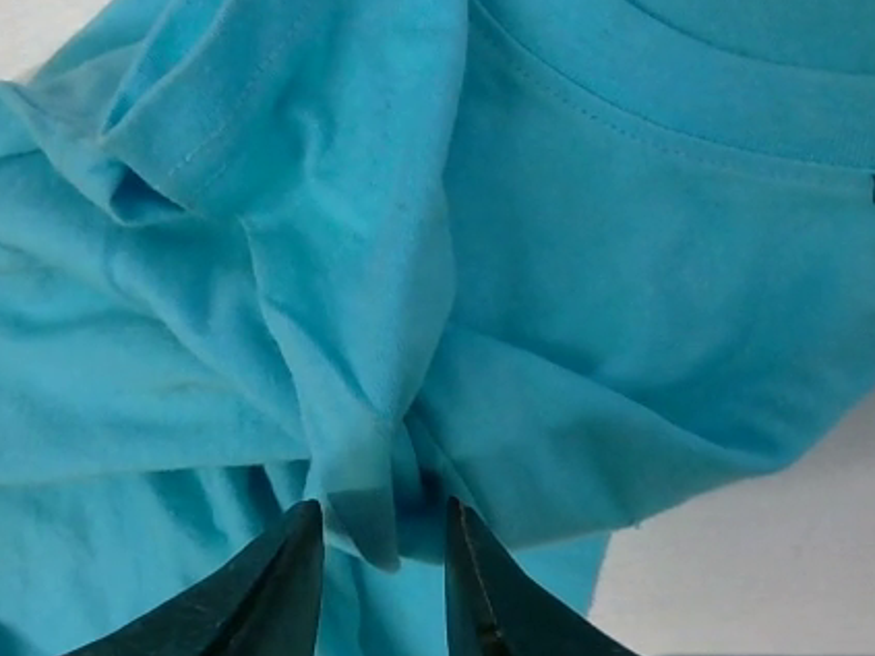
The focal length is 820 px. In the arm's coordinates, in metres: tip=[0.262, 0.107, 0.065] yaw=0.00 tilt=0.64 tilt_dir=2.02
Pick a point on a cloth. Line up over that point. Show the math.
Cloth: pixel (542, 228)
Where the gripper would land: (393, 508)
Offset right in the picture ≈ 0.020 m
Offset up in the picture ≈ 0.050 m
Picture right, in the arm's axes = (cos(yaw), sin(yaw)) = (cos(0.00), sin(0.00)) = (1.000, 0.000)
Picture up, in the arm's axes = (-sin(yaw), cos(yaw)) = (0.000, 1.000)
Move = offset right × picture right + offset up × picture up = 0.020 × (1.000, 0.000) + 0.050 × (0.000, 1.000) = (0.020, 0.050) m
Target = tip + move = (0.262, 0.107) + (0.020, 0.050) = (0.282, 0.157) m
Distance to move = √(0.020² + 0.050²) = 0.054 m
Already lined up (within 0.02 m)? 0.054 ≥ 0.02, so no
